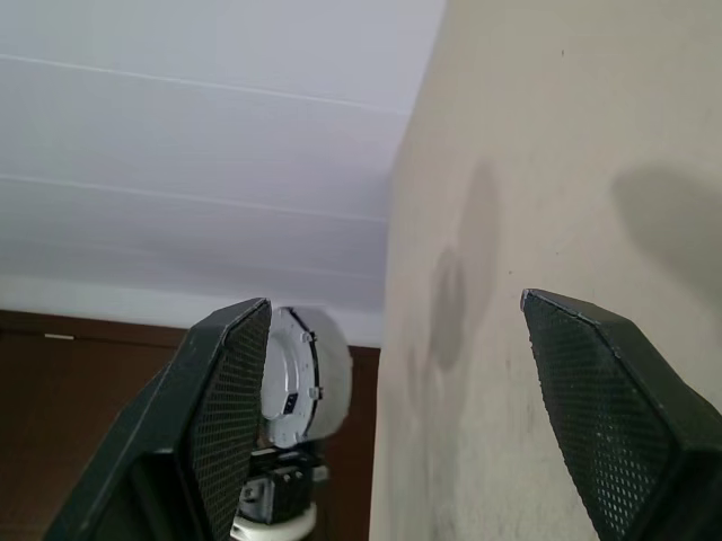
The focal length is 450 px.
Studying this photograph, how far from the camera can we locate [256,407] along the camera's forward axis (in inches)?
3.52

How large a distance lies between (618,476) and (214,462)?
6.2 cm

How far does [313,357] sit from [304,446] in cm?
8.1

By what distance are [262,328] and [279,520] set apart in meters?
0.25

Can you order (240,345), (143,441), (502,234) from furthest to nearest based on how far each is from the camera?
(502,234) → (240,345) → (143,441)

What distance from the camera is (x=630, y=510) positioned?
6.5cm

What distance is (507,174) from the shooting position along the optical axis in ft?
0.86

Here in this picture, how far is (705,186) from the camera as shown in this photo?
11.9 cm

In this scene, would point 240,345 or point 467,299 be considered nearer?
point 240,345

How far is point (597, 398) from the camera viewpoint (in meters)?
0.07

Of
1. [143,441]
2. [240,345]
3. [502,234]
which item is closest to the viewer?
[143,441]

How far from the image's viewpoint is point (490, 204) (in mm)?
284

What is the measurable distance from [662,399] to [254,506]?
0.29 meters

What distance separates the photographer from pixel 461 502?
0.26 meters

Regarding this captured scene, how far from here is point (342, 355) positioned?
276mm

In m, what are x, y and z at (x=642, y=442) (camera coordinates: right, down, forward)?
(0.041, 0.025, 0.063)

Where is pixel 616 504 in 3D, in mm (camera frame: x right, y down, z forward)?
(40, 36, 68)

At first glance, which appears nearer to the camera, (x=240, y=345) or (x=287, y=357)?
(x=240, y=345)

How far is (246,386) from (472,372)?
22.1 cm

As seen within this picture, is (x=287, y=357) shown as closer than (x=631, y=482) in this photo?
No

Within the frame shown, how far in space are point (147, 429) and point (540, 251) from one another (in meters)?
0.19

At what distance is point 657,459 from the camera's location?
0.197ft

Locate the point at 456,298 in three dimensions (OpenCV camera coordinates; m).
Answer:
(0.075, 0.021, 0.330)
